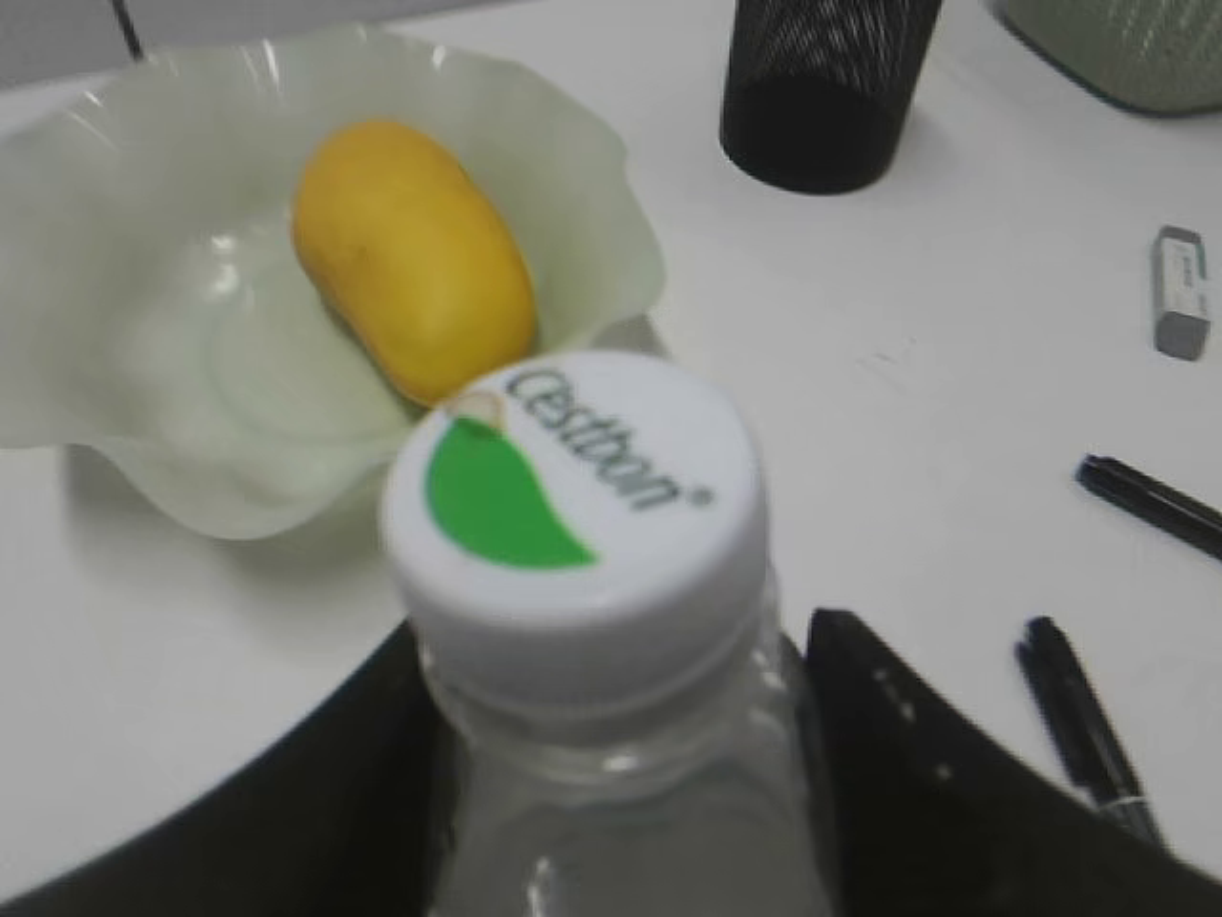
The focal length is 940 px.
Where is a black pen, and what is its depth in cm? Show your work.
Position in the image: (1093, 755)
Edge pixels: (1058, 752), (1111, 726)
Size in pixels = √((1111 - 1058)² + (752 - 726)²) = 59 px
Physical size ≈ 1.5 cm
Depth = focal length × physical size / size in pixels = 940 × 1.5 / 59 = 23.9 cm
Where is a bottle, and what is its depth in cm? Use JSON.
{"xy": [575, 514], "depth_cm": 7.3}
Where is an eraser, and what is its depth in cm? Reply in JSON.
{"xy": [1180, 304], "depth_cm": 33.9}
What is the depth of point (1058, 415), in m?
0.32
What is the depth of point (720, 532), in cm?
7.2
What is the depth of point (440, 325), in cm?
27.4
